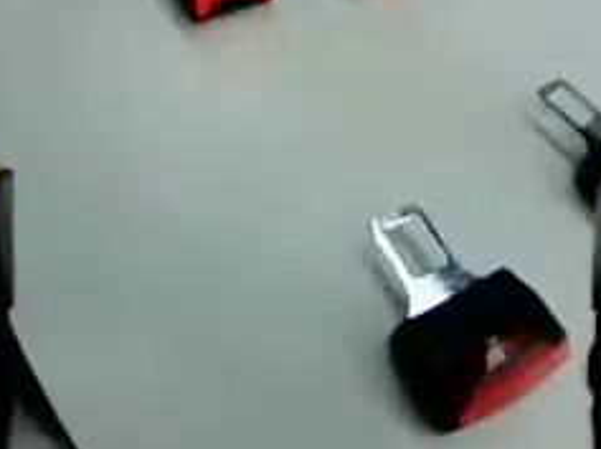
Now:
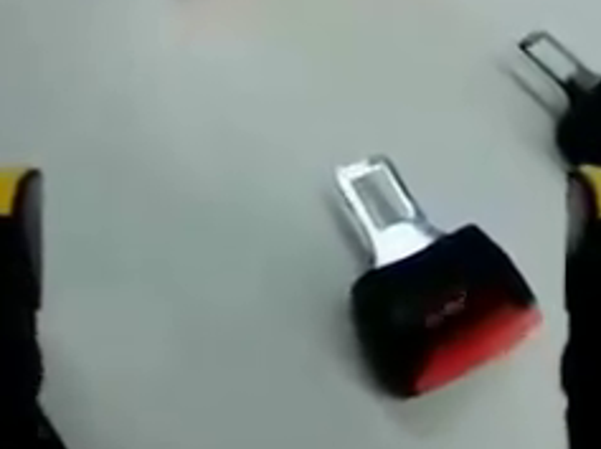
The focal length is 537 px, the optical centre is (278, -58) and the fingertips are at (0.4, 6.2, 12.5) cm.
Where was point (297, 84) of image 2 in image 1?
[326, 137]
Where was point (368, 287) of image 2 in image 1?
[405, 335]
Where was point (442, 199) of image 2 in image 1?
[469, 246]
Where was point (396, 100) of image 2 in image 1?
[423, 150]
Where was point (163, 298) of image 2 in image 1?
[202, 351]
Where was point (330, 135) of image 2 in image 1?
[360, 186]
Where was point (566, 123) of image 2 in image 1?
[584, 167]
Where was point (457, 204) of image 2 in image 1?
[485, 249]
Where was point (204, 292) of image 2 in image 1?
[243, 345]
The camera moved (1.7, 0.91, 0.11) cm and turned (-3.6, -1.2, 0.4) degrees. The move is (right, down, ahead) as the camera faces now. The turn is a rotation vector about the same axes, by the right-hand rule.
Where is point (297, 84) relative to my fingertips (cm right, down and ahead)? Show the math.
Same point in image 1: (326, 137)
Lens distortion: small
Corrected for the turn = (326, 137) rotated by (3.6, 1.2, -0.4) degrees = (337, 100)
Disparity in x = 337 - 297 = 40 px
Pixels from centre = 337 - 278 = 59 px
Depth = (focal length * move right - pixels from centre * move ahead) / disparity = (537 * 1.7 - 59 * 0.11) / 40 = (912.9 - 6.49) / 40 = 906.41 / 40 = 22.7 cm
Right of the camera ≈ 0.8 cm
Down from the camera ≈ 6.2 cm
From the fingertips = (right, down, depth) - fingertips = (0.8, 6.2, 22.7) - (0.4, 6.2, 12.5) = (0.4, 0.0, 10.2) cm
Is that point where the fingertips would close? no
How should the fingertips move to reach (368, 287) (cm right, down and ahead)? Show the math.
Same point in image 1: (405, 335)
Lens distortion: too large to triangulate
Depth by eye ≈ 13.6 cm
Right of the camera ≈ 2.7 cm
Down from the camera ≈ 10.4 cm
From the fingertips = (right, down, depth) - fingertips = (2.7, 10.4, 13.6) - (0.4, 6.2, 12.5) = (2.3, 4.2, 1.1) cm
Is that point where the fingertips would close? no
